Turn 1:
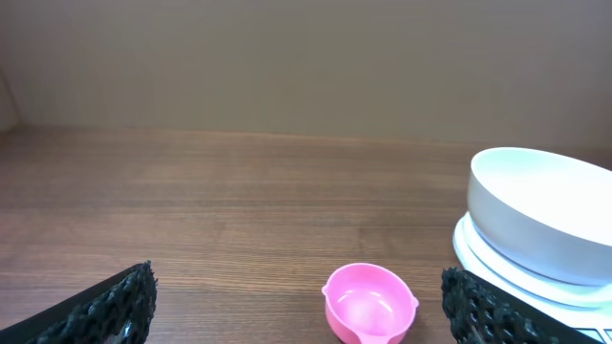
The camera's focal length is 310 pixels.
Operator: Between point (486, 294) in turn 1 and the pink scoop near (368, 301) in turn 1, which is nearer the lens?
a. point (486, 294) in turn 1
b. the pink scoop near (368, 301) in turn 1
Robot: a.
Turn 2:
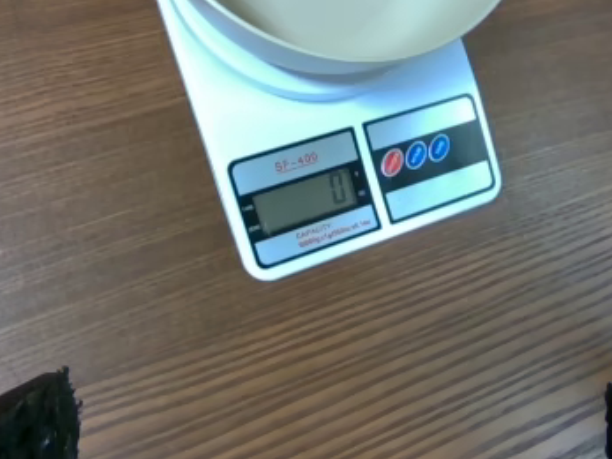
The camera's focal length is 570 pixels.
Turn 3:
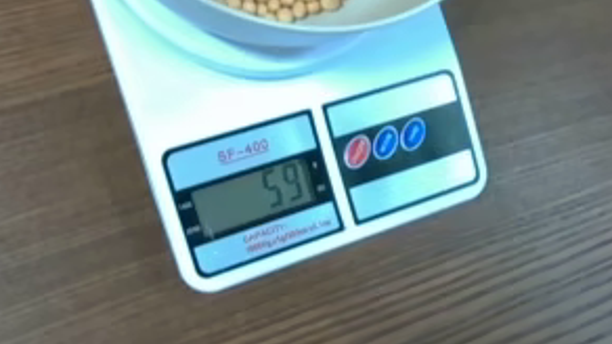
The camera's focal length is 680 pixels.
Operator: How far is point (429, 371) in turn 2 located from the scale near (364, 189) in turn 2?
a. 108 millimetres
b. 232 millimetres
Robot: a.
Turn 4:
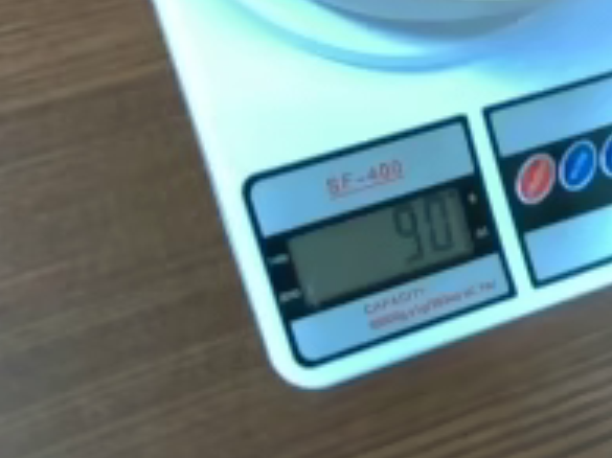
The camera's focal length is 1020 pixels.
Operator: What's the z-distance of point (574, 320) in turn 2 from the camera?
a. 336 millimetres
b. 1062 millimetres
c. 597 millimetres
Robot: a.
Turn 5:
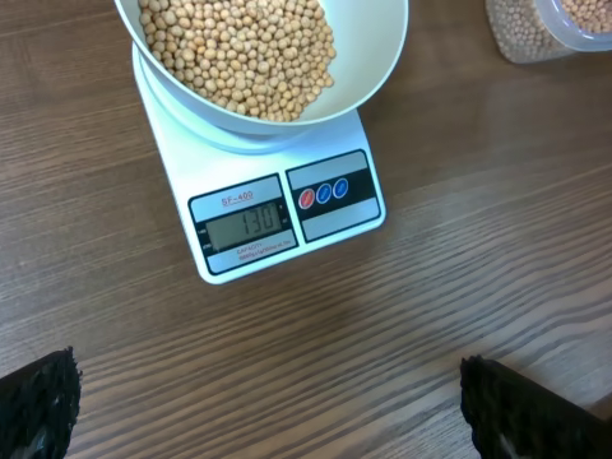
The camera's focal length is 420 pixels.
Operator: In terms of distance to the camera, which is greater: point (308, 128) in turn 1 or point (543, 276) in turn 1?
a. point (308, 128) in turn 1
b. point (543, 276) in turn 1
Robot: a.
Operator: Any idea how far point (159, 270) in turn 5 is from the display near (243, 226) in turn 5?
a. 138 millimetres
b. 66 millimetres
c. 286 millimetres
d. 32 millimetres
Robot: b.
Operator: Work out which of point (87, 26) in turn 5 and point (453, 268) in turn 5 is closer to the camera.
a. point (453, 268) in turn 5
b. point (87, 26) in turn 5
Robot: b.
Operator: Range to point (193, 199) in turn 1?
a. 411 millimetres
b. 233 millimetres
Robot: a.
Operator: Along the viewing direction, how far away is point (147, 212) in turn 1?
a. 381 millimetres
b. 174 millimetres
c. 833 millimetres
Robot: a.
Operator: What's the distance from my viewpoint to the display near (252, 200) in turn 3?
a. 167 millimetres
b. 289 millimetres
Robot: b.
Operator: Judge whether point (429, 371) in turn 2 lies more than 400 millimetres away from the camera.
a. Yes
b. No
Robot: b.
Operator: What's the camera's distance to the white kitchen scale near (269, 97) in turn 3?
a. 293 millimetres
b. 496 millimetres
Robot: a.
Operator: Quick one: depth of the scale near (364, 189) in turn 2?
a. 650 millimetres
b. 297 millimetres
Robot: b.
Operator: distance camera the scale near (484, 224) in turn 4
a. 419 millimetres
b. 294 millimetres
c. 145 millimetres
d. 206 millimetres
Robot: b.
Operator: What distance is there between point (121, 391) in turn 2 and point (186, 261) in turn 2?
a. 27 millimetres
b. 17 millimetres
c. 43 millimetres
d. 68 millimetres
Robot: d.
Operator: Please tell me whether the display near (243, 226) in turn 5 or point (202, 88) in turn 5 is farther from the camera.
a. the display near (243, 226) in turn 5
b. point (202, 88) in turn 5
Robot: a.
